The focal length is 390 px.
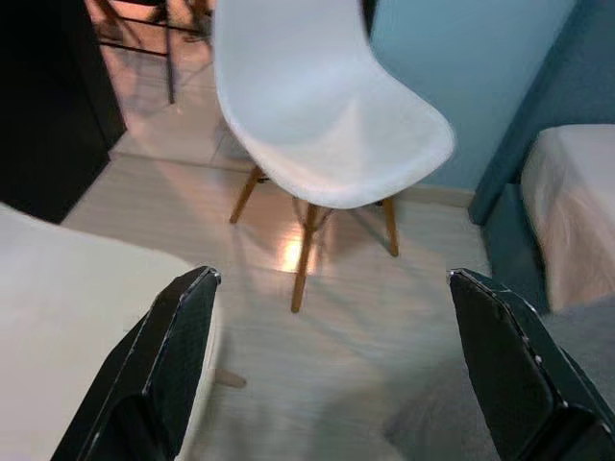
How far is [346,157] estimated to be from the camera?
0.749 m

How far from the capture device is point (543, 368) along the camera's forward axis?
70mm

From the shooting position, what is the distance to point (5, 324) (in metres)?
0.498

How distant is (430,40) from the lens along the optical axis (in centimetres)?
88.0

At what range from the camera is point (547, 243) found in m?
0.780

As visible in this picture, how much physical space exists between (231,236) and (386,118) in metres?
0.536

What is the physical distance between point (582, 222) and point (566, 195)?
81 mm

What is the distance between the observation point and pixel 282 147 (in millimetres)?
752

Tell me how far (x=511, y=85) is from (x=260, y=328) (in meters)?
0.826

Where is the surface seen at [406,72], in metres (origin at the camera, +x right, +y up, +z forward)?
(0.226, 0.368, 0.939)

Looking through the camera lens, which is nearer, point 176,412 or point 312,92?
point 176,412

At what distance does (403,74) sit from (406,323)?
0.599 meters

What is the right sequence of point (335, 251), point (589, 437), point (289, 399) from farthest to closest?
point (335, 251), point (289, 399), point (589, 437)

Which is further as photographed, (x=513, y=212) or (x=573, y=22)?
(x=513, y=212)

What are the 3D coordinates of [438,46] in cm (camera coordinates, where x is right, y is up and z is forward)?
(28.6, 40.6, 88.6)

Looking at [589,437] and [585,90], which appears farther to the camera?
[585,90]

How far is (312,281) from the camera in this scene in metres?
1.006

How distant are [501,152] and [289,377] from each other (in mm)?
779

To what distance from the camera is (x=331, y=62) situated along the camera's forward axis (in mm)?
870

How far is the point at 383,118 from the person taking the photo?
2.676 feet

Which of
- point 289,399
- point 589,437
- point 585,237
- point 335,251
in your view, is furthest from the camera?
point 335,251

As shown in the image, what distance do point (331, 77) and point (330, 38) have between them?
0.258 feet

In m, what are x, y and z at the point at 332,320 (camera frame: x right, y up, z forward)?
(0.047, -0.226, 0.936)
